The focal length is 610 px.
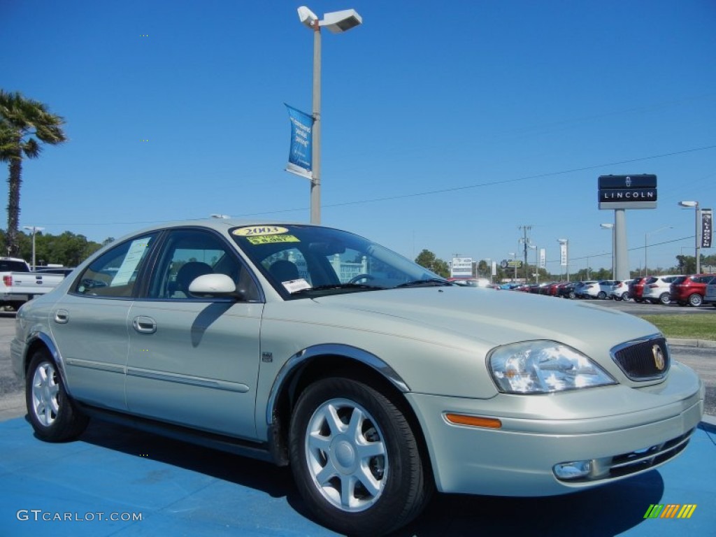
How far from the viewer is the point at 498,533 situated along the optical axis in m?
2.91

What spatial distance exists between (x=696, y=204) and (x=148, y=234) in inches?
1863

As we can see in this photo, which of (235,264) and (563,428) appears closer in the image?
(563,428)

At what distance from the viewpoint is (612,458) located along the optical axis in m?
2.46

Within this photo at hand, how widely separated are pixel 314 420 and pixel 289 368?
28cm

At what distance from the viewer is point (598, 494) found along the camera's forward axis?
3.41 m

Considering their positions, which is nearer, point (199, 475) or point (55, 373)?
point (199, 475)

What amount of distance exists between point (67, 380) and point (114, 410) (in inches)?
21.0

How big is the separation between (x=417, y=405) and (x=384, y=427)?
20cm

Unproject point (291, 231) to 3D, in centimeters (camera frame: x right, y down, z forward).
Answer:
(-43, -24, 397)

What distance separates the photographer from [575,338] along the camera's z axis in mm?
2672

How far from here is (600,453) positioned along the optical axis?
7.89 ft

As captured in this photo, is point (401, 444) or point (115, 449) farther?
point (115, 449)

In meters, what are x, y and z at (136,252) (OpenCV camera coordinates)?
(-1.53, -0.11, 4.24)

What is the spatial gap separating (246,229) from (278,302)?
0.77m

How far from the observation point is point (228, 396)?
10.7ft

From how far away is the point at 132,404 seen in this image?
3.80m

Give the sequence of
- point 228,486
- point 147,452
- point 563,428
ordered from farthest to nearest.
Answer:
point 147,452
point 228,486
point 563,428

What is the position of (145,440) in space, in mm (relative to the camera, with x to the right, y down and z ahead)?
(-1598, 1288, 4609)

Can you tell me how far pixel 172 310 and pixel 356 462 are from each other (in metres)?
1.52

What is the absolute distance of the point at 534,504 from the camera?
3.29m

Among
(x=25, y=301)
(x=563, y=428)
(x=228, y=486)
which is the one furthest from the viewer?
(x=25, y=301)

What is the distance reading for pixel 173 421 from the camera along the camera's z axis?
358 cm
